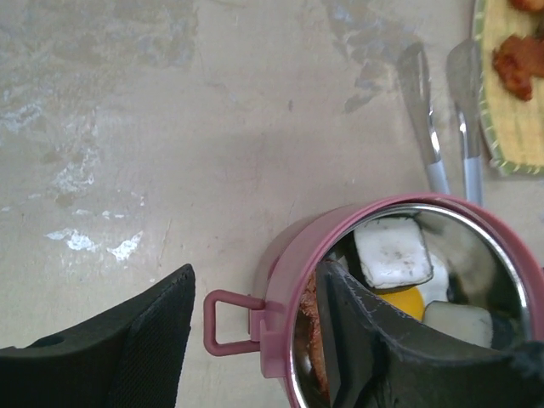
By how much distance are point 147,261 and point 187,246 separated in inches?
1.36

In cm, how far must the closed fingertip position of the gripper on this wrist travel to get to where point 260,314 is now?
7.1

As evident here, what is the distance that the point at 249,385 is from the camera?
31.1cm

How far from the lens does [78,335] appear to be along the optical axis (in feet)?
0.259

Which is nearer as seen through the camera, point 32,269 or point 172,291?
point 172,291

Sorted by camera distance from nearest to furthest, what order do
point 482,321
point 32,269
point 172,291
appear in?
1. point 172,291
2. point 482,321
3. point 32,269

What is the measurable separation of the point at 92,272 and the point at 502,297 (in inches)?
11.56

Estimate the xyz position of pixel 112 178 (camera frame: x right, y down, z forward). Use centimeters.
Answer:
(-13.3, -2.1, 30.8)

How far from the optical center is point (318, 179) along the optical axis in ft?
1.106

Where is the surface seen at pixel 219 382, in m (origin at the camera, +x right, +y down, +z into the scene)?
(-0.044, 0.151, 0.308)

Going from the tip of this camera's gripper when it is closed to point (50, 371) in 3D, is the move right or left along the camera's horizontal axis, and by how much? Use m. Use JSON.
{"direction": "left", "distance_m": 0.022}

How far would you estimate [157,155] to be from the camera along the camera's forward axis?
12.43 inches

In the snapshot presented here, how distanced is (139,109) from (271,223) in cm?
15.1

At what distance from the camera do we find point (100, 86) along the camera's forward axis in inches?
12.33

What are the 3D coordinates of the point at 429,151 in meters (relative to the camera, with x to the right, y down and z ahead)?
(0.148, -0.049, 0.339)

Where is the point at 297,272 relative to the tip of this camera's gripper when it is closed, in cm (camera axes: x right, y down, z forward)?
(1.6, 0.7, 2.3)

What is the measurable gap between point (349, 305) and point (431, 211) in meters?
0.116

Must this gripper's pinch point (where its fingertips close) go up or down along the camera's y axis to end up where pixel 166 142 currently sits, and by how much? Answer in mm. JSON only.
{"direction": "up", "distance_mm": 79}

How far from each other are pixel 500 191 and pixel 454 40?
16.4cm

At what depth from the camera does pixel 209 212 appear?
319 mm

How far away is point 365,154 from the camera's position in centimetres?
34.7

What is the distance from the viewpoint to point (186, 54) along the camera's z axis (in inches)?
12.89

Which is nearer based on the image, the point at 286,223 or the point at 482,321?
the point at 482,321

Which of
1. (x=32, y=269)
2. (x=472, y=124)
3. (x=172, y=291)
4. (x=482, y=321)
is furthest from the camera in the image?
(x=472, y=124)

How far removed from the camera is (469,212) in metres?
0.185

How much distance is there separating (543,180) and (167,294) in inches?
16.58

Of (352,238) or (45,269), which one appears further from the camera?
(45,269)
